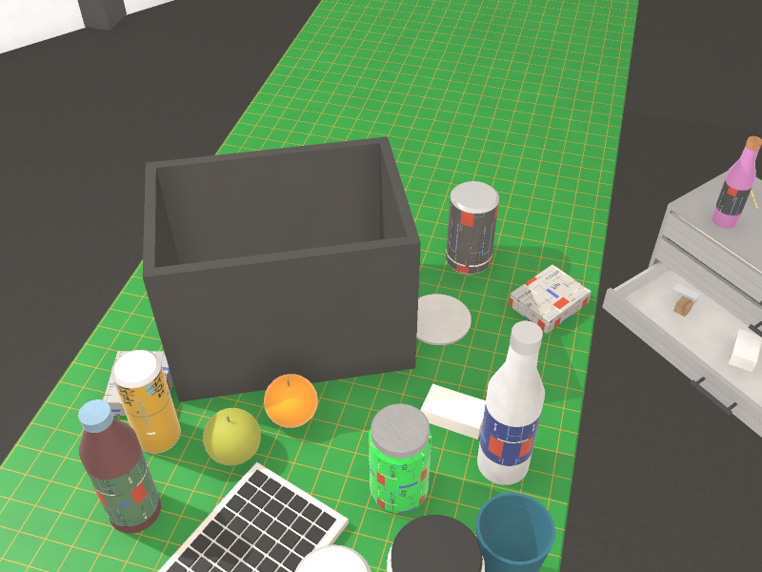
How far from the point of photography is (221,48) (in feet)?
10.974

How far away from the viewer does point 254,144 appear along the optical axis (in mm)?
1414

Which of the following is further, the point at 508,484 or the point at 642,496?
the point at 642,496

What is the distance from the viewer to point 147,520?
914 mm

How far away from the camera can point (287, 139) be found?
4.670 feet

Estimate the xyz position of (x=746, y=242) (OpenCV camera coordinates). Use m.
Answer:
(0.844, -0.100, 1.937)

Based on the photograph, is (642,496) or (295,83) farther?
(642,496)

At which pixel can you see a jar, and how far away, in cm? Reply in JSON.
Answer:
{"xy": [399, 458], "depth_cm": 85.4}

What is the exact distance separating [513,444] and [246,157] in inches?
18.40

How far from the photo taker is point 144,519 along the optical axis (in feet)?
2.983

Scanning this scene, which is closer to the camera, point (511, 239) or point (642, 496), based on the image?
point (511, 239)

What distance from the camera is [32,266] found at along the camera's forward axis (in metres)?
2.479

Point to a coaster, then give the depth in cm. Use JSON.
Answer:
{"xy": [442, 319], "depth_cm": 113.1}

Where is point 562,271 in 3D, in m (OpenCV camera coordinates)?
(0.252, -0.021, 1.165)

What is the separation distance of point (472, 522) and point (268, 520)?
22.5cm

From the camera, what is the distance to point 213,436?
37.08 inches

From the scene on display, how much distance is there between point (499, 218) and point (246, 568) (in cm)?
65.4

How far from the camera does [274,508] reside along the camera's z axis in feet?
3.019

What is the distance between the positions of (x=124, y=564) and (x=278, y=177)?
48.5cm
